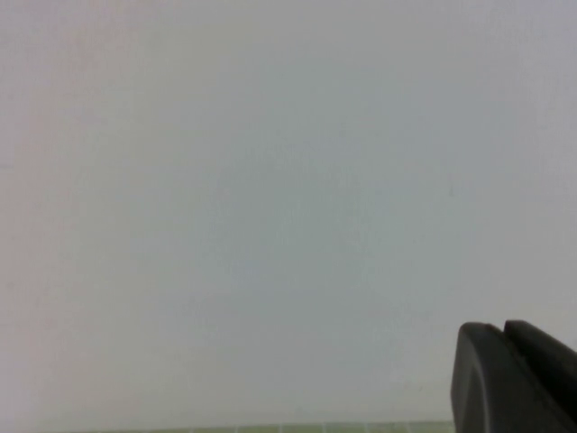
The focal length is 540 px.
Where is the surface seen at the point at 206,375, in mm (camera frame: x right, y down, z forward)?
(-78, 150, 540)

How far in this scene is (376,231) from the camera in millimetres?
505

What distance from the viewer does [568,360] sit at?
0.303 feet

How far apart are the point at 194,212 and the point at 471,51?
27.6 cm

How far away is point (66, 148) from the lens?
47.1 centimetres

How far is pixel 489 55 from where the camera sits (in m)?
0.464

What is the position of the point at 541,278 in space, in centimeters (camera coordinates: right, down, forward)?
(24.5, 5.2, 52.6)

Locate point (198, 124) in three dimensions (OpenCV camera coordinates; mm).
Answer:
(-74, -86, 469)

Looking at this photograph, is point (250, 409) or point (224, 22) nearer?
point (224, 22)

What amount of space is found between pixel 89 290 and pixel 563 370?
1.573ft

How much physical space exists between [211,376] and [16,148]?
0.276 metres

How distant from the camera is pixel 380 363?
0.544 m

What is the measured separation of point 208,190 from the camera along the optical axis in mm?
486

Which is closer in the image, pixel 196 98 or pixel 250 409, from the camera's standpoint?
pixel 196 98

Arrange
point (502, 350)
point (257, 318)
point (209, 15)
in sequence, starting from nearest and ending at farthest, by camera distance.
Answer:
point (502, 350) < point (209, 15) < point (257, 318)

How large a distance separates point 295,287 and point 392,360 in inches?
4.96

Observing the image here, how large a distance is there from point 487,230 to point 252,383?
0.888ft

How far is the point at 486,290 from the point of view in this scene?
526 mm

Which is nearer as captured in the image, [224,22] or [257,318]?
[224,22]

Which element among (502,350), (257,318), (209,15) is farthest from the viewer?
(257,318)

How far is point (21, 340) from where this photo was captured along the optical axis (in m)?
0.521

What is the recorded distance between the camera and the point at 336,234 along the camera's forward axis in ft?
1.653

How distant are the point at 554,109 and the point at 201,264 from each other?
1.125 ft
